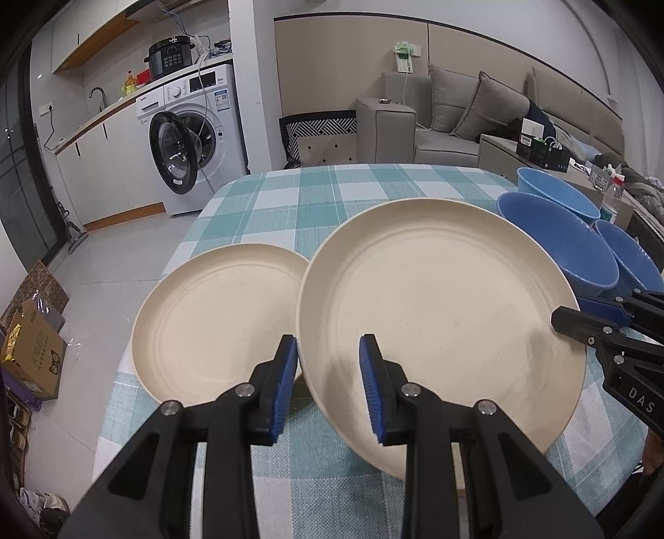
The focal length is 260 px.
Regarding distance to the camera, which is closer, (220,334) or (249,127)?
(220,334)

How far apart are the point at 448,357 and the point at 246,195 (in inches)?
17.37

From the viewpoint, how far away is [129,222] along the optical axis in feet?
4.907

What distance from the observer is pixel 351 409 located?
0.382 ft

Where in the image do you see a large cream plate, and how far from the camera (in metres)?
(439,314), 0.154 metres

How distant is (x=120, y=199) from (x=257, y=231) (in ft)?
6.149

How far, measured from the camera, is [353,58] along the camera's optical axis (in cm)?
123.1

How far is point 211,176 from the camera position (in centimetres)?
125.2

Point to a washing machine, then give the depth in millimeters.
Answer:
(194,137), 1001 millimeters

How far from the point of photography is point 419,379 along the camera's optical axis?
0.130 m

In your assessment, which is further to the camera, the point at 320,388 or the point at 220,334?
the point at 220,334

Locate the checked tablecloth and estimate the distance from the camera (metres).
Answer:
(332, 194), 0.427 metres

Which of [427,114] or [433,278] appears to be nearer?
[433,278]

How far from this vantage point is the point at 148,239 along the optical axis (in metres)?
1.263

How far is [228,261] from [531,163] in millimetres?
813

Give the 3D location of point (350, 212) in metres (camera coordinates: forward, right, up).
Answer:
(0.375, 0.030, 0.094)

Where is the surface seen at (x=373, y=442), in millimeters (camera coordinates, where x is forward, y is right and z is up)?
(100, 20, -78)

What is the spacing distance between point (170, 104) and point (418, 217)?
144.5 cm

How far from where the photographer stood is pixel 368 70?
1.288 meters

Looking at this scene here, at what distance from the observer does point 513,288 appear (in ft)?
0.522

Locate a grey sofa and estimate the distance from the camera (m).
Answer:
[469,111], 1.056 m
